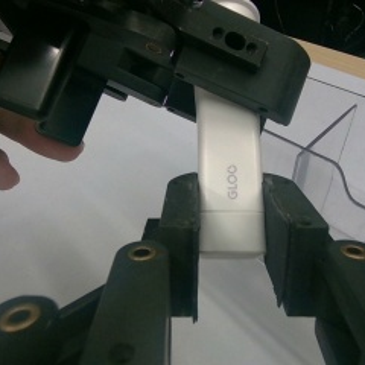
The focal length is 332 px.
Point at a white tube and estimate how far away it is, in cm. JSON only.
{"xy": [227, 189], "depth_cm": 9.1}
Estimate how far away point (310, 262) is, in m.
0.074
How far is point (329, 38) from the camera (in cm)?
162.2
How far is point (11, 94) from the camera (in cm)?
9.5
